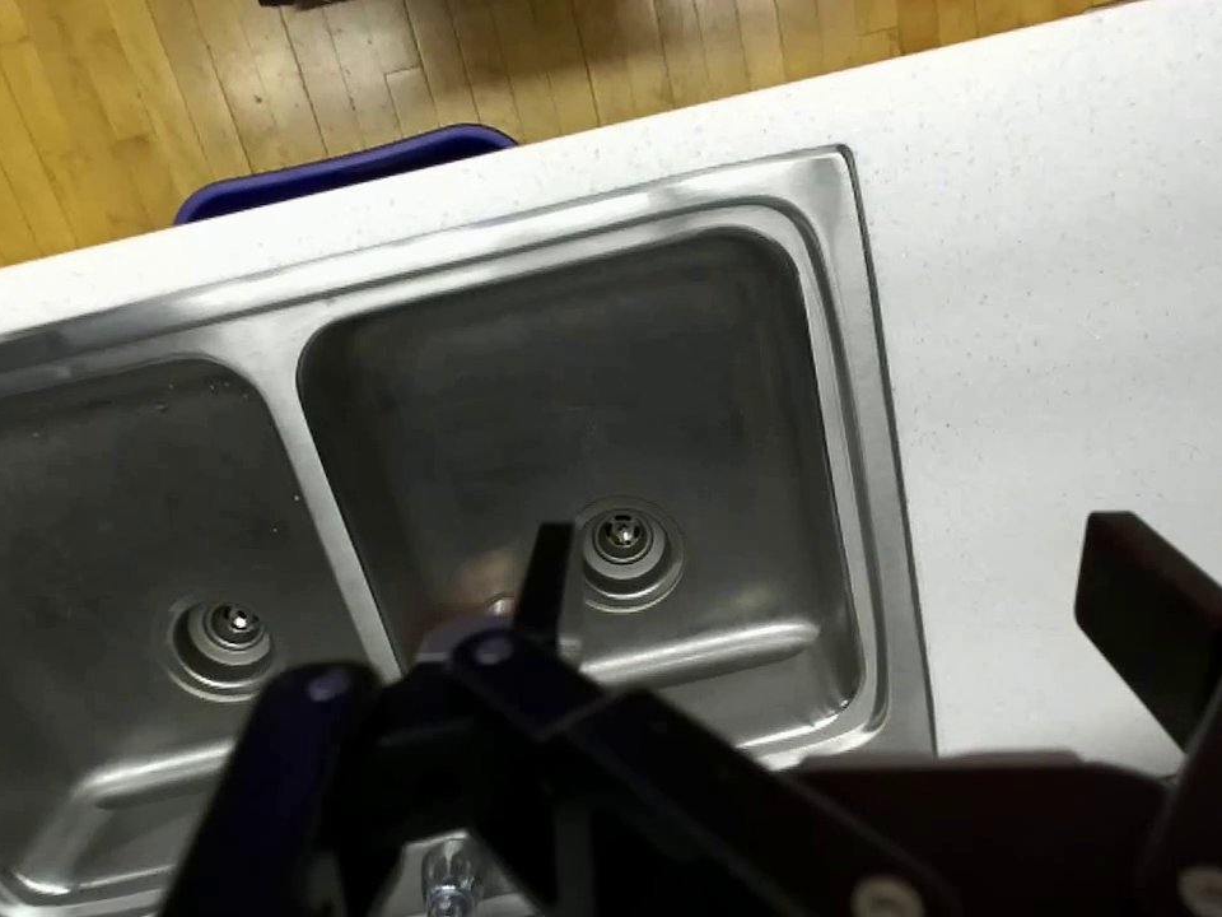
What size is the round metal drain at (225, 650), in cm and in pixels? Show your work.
Actual size ≈ 10.7 cm
Endpoints: (158, 646), (279, 655)
Apparent size = √((279 − 158)² + (655 − 646)²) = 121 px
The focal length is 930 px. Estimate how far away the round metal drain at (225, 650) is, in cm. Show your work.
Distance = focal length × actual size / apparent size = 930 × 10.7 / 121 = 82.2 cm
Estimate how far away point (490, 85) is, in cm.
173.8
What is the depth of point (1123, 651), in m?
0.15
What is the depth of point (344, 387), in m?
0.74
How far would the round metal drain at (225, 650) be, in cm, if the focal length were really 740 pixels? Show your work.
Distance = focal length × actual size / apparent size = 740 × 10.7 / 121 = 65.4 cm
